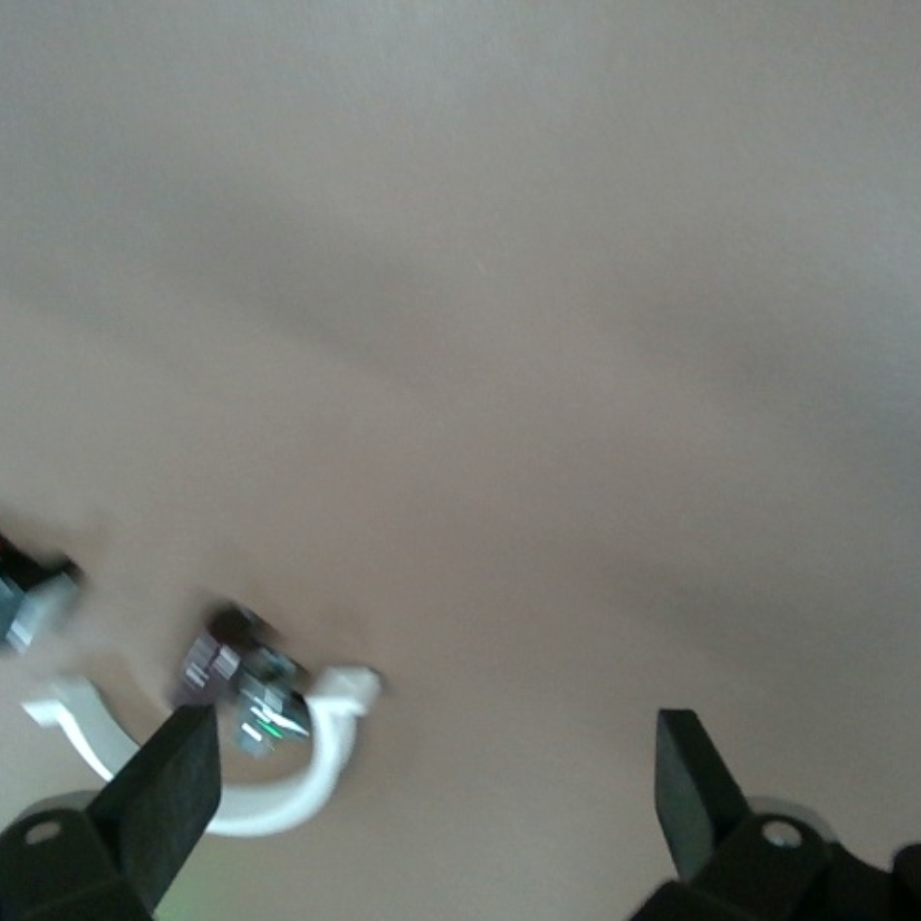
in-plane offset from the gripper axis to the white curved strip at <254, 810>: Left by 117 millimeters / down by 148 millimeters.
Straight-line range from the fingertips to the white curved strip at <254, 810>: 300 millimeters.
